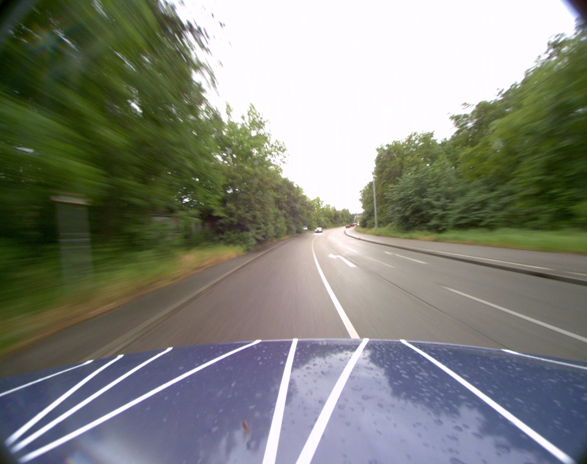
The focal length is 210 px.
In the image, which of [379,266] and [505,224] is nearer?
[379,266]

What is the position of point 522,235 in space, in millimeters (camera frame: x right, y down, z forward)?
(11560, 194, 10427)

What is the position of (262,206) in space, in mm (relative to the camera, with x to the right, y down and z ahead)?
(-2468, -2017, 16745)

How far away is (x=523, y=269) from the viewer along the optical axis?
21.4 feet

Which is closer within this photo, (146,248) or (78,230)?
(78,230)

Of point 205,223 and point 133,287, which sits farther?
point 205,223

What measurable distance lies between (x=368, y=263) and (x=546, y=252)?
6725 millimetres

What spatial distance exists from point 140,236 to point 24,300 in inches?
122

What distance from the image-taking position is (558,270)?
239 inches

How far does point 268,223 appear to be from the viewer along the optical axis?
19.9 metres

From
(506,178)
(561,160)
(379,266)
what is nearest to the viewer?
(379,266)

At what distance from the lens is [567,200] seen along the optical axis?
35.2 ft

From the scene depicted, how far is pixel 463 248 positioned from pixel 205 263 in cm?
1345

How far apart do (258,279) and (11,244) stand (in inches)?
248

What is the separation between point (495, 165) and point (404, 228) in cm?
991

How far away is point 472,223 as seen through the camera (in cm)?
1620

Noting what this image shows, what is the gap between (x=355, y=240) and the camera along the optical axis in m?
27.0

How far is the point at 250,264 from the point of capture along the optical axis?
33.8 feet

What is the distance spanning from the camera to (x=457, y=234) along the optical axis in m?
14.5

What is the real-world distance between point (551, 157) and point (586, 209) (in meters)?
3.28

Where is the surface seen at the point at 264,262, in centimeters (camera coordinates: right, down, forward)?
(-154, 164, 1116)

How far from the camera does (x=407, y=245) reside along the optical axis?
1520cm

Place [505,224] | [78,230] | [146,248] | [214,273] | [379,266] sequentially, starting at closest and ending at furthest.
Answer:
[78,230]
[146,248]
[214,273]
[379,266]
[505,224]
